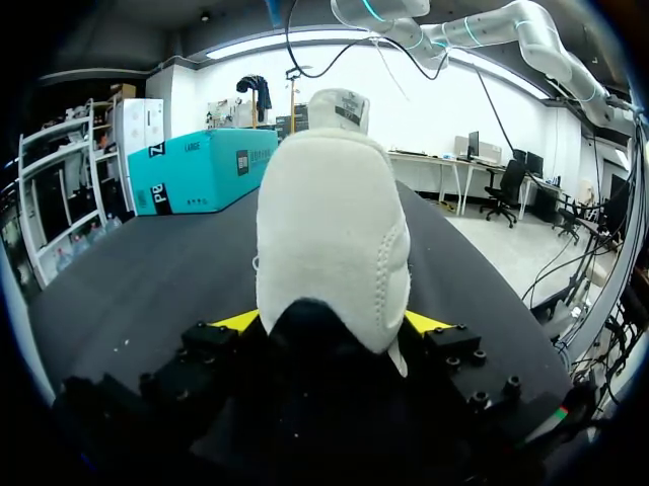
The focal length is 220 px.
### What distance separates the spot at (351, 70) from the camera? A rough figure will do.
It's 2.4 m away.

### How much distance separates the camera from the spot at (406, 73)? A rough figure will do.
I'd estimate 2.3 m.

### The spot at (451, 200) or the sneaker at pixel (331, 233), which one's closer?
Should be the sneaker at pixel (331, 233).

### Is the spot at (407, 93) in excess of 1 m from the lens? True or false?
True

